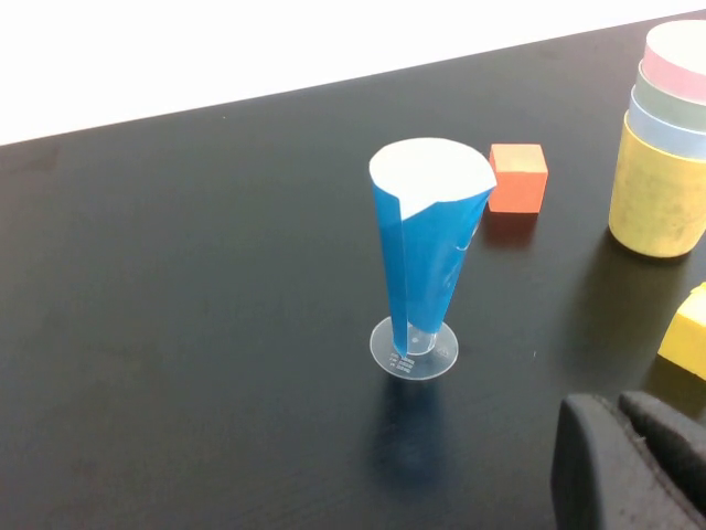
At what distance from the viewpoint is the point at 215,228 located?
19.17 inches

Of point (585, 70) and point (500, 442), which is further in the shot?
point (585, 70)

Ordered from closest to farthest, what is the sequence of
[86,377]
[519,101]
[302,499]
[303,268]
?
[302,499] < [86,377] < [303,268] < [519,101]

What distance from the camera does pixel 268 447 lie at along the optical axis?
34.6 cm

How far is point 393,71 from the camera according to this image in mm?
697

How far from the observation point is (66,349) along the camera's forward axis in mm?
395

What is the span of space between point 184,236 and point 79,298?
0.08 metres

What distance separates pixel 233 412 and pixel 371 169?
0.499 ft

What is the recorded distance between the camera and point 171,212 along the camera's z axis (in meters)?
0.50

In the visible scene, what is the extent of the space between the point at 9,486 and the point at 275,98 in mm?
425

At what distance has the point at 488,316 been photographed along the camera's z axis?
0.42 meters

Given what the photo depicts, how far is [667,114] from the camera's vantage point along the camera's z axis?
1.292 feet

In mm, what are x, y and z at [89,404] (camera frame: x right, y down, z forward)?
(-143, 72, 365)

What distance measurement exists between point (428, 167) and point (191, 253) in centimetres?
21.0

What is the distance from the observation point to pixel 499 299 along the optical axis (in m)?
0.43

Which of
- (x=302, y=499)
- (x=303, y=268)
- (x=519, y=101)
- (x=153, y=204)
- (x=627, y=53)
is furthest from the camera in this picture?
(x=627, y=53)

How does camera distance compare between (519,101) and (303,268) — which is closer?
(303,268)

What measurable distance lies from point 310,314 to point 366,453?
0.351 feet

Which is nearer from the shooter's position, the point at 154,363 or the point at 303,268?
the point at 154,363

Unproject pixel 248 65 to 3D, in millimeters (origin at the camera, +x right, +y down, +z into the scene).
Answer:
(-100, -194, 634)

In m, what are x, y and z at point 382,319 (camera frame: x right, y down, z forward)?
(0.017, 0.030, 0.418)

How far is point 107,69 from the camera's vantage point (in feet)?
1.91

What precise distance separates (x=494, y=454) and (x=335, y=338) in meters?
0.12
